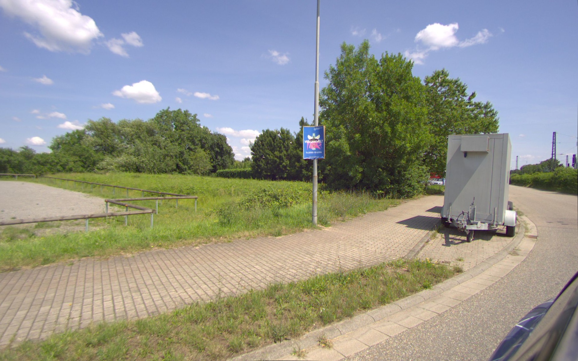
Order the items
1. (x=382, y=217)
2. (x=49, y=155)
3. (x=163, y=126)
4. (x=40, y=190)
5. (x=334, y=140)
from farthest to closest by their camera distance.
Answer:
1. (x=163, y=126)
2. (x=49, y=155)
3. (x=40, y=190)
4. (x=334, y=140)
5. (x=382, y=217)

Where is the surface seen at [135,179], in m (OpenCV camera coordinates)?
(-20.04, 0.26, 40.12)

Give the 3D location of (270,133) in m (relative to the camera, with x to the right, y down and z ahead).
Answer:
(-2.59, -7.33, 52.52)

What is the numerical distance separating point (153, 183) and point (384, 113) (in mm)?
26295

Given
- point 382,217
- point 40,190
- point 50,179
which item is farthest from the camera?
point 50,179

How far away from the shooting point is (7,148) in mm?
52436

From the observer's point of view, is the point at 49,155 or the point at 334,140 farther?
the point at 49,155

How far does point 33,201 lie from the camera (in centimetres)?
2083

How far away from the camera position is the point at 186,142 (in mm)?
77192

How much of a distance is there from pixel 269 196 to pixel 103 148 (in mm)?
71739

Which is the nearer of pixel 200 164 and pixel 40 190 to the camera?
pixel 40 190

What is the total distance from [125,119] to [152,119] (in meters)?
6.32

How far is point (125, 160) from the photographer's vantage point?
202 feet

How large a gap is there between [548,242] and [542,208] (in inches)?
444

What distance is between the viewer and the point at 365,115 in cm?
1706

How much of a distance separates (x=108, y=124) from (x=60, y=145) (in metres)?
10.0

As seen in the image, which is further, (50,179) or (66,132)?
(66,132)

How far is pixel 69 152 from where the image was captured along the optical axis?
6137 centimetres

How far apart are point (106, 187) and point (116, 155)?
1453 inches

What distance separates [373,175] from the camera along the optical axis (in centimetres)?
1791

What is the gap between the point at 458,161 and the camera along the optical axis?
816cm

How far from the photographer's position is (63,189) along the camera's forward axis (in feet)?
107

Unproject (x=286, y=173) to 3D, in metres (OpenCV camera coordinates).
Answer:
(0.19, -0.61, 52.12)
